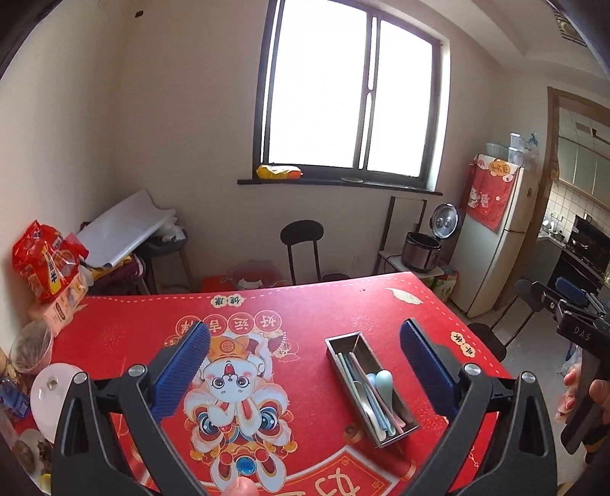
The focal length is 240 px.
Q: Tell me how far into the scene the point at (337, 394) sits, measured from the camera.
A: Approximately 43.2 cm.
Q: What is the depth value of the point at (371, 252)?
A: Approximately 175.9 cm.
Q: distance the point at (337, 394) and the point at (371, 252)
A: Approximately 143.6 cm.
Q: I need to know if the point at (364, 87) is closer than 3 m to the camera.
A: Yes.
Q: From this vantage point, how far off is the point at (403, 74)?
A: Approximately 126.9 cm.
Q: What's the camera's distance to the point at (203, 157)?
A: Approximately 112.0 cm.
